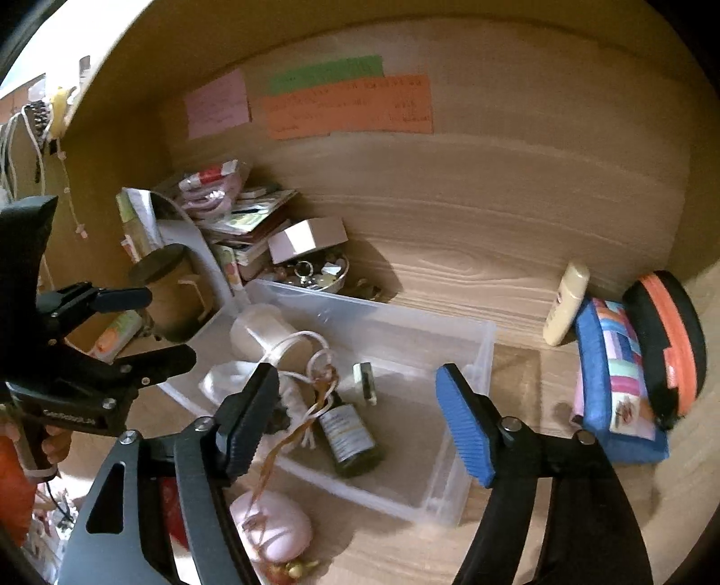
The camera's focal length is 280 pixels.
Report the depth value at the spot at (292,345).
236 mm
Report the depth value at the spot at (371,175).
295 mm
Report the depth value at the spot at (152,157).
357 mm
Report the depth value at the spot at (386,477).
192 mm
